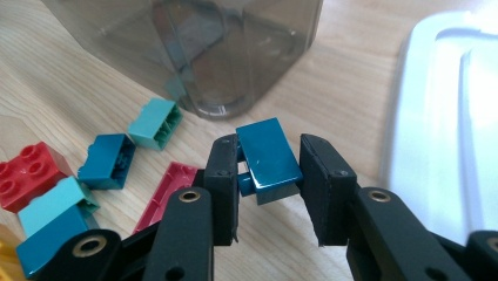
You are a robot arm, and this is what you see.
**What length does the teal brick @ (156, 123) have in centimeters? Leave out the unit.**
3.6

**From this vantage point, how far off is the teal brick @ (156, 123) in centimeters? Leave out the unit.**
16.2

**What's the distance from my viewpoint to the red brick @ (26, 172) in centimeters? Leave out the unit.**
14.7

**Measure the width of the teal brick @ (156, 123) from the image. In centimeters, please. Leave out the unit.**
2.3

